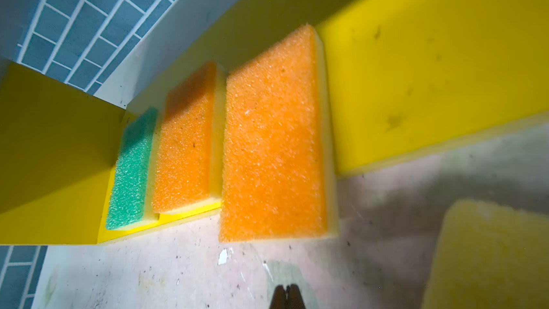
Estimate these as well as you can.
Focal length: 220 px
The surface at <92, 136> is 1.7 inches above the work surface.
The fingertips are 1.5 inches off the work surface.
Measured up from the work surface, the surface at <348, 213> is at 0.0 inches.
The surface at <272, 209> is 1.3 inches above the work surface.
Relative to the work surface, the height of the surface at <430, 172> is 0.0 inches.
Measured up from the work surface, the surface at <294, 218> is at 1.3 inches.
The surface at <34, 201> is 3.1 inches above the work surface.
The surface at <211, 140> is 1.1 inches above the work surface.
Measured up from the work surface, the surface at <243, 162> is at 1.3 inches.
